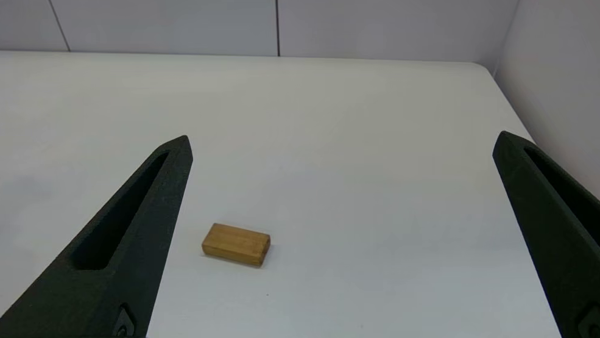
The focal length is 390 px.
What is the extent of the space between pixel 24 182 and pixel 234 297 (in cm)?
29.0

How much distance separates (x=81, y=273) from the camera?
2.91 inches

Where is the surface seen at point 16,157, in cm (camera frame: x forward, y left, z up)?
(47.1, 33.8, 1.4)

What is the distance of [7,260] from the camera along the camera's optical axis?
1.171ft

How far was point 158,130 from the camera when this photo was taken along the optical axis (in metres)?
0.505

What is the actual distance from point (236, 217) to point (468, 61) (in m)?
0.472

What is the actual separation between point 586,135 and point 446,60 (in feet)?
0.870

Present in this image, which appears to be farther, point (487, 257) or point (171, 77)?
point (171, 77)

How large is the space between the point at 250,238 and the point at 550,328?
246mm

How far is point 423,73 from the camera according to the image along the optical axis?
60.6 cm

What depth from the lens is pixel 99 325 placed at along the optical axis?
6.8 cm

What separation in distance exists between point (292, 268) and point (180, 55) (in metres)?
0.472

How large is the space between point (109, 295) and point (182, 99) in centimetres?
52.2

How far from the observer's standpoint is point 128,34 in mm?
650

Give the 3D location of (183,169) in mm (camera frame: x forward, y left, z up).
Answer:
(115, 34, 0)

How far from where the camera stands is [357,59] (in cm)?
64.4

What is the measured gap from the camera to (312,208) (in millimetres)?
394

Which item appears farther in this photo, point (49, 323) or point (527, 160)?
point (527, 160)

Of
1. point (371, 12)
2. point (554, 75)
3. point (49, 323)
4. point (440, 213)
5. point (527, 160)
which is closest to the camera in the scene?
point (49, 323)

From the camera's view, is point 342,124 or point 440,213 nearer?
point 440,213

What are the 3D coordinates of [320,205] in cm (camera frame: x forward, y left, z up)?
(39.8, -2.0, -3.6)

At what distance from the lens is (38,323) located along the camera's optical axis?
65 mm

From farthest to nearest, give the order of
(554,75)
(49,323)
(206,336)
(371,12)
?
(371,12)
(554,75)
(206,336)
(49,323)
